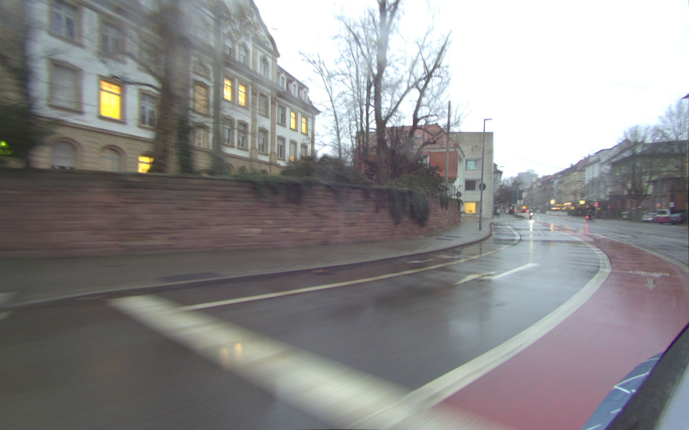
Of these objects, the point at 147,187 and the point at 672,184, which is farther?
the point at 672,184

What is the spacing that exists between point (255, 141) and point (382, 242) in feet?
92.3

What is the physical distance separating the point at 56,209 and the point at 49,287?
13.6 feet

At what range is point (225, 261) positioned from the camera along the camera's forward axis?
9638 millimetres

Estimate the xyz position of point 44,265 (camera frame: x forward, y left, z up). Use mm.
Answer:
(8515, 7060, -1250)

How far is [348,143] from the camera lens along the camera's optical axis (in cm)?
3128

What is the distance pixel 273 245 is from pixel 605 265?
34.2 feet

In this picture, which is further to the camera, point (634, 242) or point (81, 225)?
point (634, 242)

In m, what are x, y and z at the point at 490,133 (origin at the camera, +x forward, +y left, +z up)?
(57.68, -24.43, 12.10)

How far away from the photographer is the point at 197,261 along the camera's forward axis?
9630 millimetres

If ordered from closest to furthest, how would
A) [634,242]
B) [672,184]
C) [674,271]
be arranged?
[674,271] → [634,242] → [672,184]

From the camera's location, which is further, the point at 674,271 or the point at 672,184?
the point at 672,184

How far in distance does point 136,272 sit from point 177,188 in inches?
145

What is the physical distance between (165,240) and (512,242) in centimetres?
1619

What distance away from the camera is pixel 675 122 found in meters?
44.5

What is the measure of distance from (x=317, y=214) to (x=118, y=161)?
20.5m

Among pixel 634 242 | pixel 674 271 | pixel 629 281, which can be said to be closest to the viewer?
pixel 629 281

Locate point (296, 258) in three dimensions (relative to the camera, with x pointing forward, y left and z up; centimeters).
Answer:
(1075, 131, -137)

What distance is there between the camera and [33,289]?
6.62m

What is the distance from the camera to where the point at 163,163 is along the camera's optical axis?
15582mm

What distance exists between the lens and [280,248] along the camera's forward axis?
12517 mm

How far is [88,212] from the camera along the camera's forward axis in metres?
10.1

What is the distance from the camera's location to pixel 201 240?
37.4 feet
